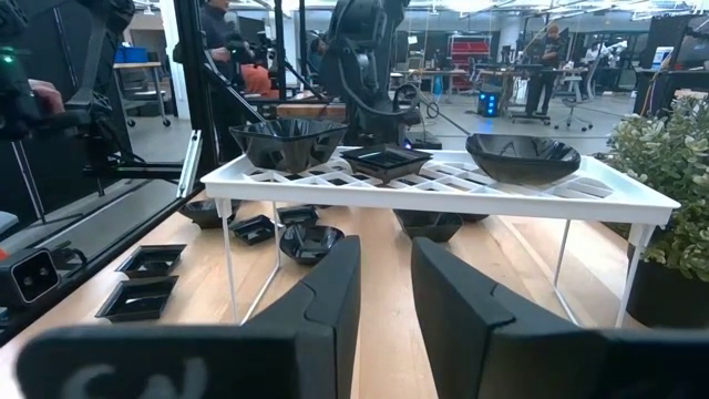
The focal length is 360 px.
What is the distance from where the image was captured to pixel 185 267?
44.5 centimetres

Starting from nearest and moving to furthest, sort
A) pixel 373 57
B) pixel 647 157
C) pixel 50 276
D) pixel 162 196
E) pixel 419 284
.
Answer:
pixel 419 284, pixel 647 157, pixel 50 276, pixel 373 57, pixel 162 196

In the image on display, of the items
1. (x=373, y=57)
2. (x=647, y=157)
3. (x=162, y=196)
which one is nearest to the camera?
(x=647, y=157)

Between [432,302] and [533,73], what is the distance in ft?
14.73

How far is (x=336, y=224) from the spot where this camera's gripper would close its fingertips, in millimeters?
456

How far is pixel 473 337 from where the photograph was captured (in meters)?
0.06

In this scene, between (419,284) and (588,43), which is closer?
(419,284)

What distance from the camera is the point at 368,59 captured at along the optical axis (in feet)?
1.71

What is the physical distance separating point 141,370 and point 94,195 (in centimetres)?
303.8

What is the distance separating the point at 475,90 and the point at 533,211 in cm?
413.8

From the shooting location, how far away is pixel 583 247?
0.49m

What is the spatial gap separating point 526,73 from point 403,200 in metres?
4.29

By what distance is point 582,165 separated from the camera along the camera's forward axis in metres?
0.34

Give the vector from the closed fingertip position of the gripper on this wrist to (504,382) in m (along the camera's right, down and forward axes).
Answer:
(0.012, 0.009, -0.056)

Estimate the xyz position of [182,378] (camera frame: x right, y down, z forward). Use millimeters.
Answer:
(-17, 17, 35)

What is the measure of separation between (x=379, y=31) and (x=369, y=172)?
1.018 ft

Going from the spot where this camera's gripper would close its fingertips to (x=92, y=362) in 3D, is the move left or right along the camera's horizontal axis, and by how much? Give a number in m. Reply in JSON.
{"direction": "left", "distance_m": 0.036}

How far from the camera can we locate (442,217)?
0.52 metres

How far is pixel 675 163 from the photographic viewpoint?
313mm

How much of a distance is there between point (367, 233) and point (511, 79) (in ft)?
13.25

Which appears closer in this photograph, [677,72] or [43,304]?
[43,304]

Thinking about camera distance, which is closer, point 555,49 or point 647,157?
point 647,157

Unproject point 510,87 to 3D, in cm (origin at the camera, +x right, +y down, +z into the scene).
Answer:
(171.7, -125.1, 394.9)

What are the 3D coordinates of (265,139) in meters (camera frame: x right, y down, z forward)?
(-0.079, -0.055, 0.320)

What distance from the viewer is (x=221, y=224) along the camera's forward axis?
1.791 feet

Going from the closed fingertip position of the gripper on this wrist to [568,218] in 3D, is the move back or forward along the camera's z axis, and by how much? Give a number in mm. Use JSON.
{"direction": "forward", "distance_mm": 144}

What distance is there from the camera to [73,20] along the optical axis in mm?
2224
